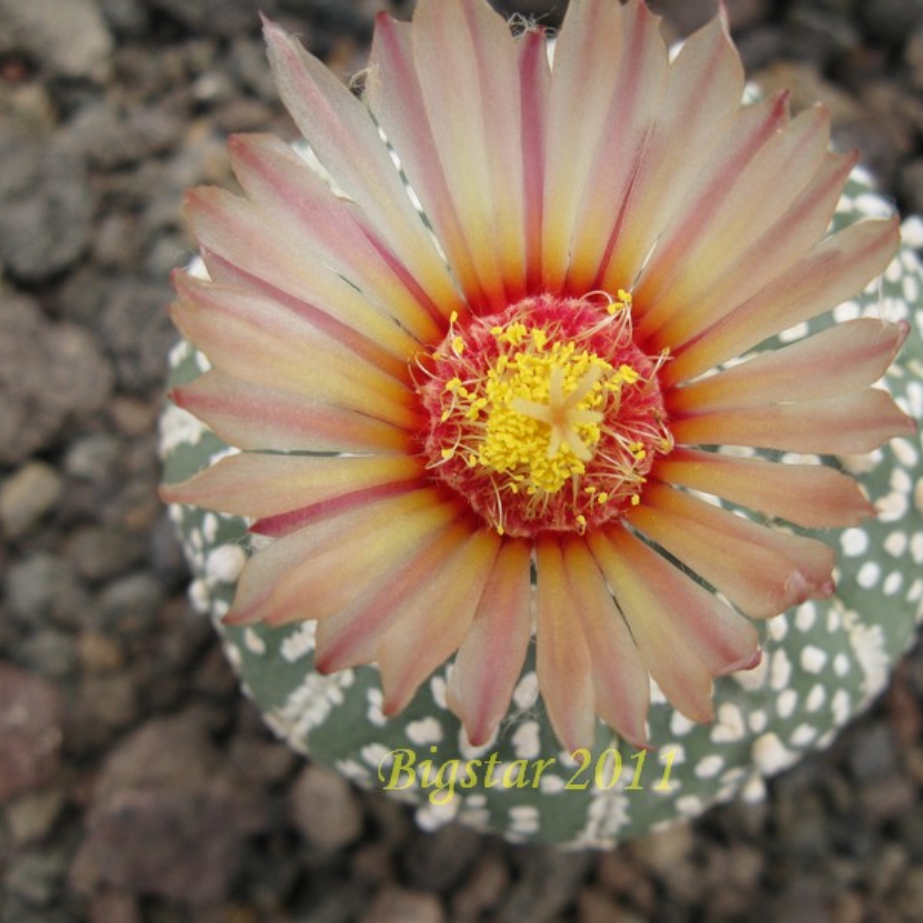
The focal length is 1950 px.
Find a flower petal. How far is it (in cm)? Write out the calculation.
Location: (422, 149)
Edge pixels: (376, 20), (480, 300)
Size in pixels = √((480 − 376)² + (300 − 20)²) = 299 px
Actual size ≈ 2.2 cm
Distance from the camera = focal length × actual size / size in pixels = 1950 × 2.2 / 299 = 14.3 cm
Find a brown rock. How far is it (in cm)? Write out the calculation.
Location: (166, 817)
Edge pixels: (126, 889), (205, 728)
Size in pixels = √((205 − 126)² + (889 − 728)²) = 179 px
Actual size ≈ 1.9 cm
Distance from the camera = focal length × actual size / size in pixels = 1950 × 1.9 / 179 = 20.7 cm
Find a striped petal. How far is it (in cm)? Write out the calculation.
Location: (353, 156)
Edge pixels: (266, 23), (445, 291)
Size in pixels = √((445 − 266)² + (291 − 23)²) = 322 px
Actual size ≈ 2.4 cm
Distance from the camera = focal length × actual size / size in pixels = 1950 × 2.4 / 322 = 14.5 cm
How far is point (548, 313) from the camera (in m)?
0.155
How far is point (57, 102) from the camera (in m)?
0.248
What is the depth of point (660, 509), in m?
0.148
